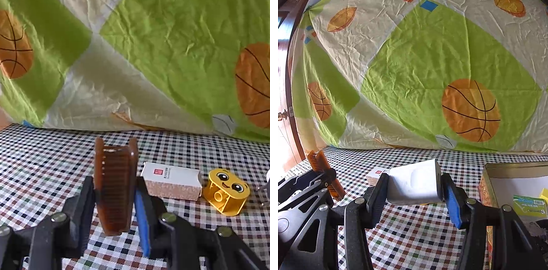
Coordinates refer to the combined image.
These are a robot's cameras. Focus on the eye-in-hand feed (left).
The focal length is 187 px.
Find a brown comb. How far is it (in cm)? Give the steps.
Pixel: (116, 186)
Edges: (93, 185), (135, 187)
Apparent span = √((135 - 93)² + (187 - 185)²) = 42 px
True span ≈ 2.4 cm
Distance from the camera = focal length × true span / apparent span = 187 × 2.4 / 42 = 10.7 cm
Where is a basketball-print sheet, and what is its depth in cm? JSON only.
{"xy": [150, 34], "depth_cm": 26.6}
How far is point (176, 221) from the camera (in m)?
0.07
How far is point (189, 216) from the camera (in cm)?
19.1
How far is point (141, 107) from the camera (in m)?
0.35
